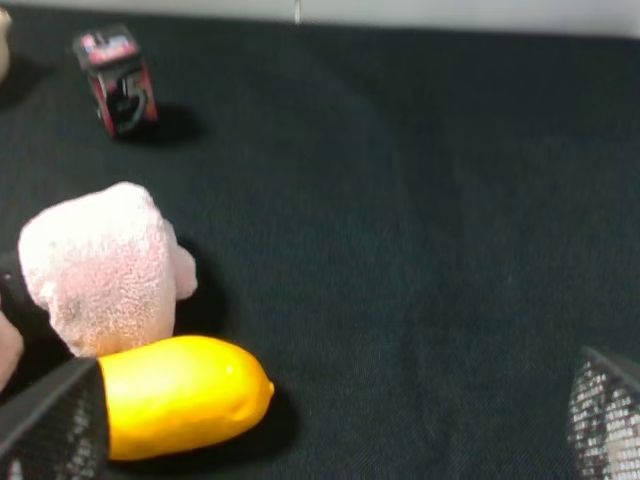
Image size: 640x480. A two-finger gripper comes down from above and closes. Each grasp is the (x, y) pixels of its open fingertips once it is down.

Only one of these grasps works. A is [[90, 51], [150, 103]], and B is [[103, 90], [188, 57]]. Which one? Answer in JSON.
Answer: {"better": "A", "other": "finger_hits_object"}

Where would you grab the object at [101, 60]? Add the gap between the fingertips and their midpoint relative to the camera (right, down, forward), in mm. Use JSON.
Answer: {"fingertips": [[72, 91], [153, 64]], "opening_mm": 66, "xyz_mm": [-162, -127, 479]}

